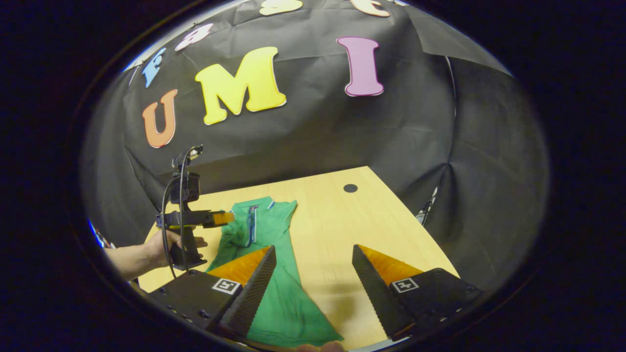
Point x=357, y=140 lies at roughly 24.1 inches from the camera.
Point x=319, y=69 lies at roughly 16.4 inches from the camera.
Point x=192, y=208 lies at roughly 21.7 inches from the camera.
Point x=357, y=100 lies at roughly 19.5 inches from the camera.
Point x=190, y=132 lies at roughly 18.8 inches from the camera.
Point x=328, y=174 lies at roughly 27.3 inches from the camera.
